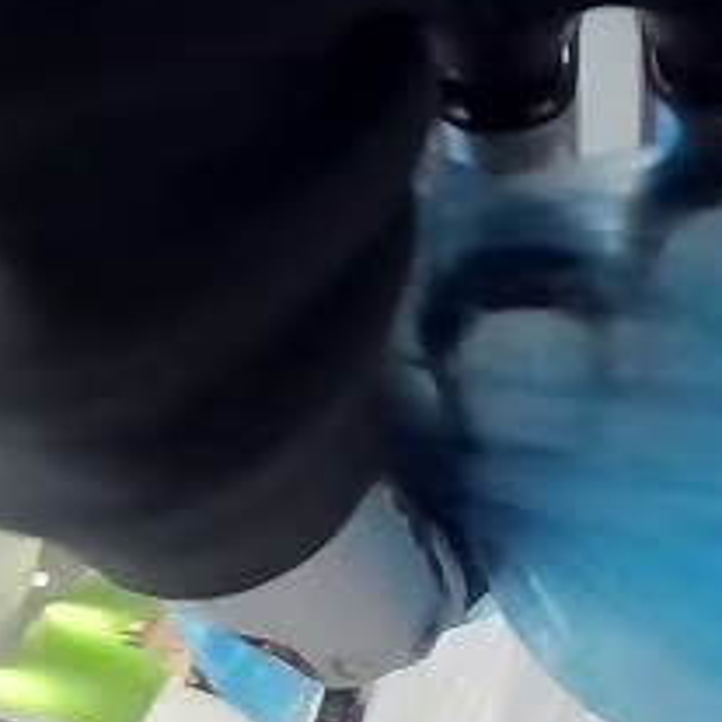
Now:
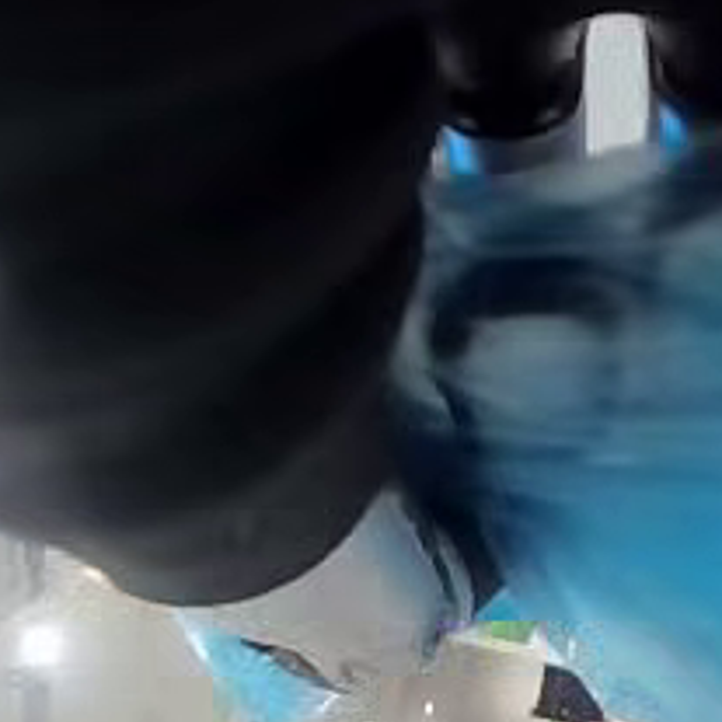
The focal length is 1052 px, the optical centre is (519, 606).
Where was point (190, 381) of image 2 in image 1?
on the gripper
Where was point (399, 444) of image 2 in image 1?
on the gripper
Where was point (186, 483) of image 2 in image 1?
on the gripper
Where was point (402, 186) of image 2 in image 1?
on the gripper
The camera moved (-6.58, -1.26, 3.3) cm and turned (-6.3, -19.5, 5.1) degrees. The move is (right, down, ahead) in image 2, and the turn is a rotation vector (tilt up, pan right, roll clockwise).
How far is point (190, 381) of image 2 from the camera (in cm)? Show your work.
Same point in image 1: it moves with the camera, so can't triangulate
Depth ≈ 6.5 cm
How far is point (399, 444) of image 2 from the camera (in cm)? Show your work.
Same point in image 1: it moves with the camera, so can't triangulate
Depth ≈ 9.9 cm
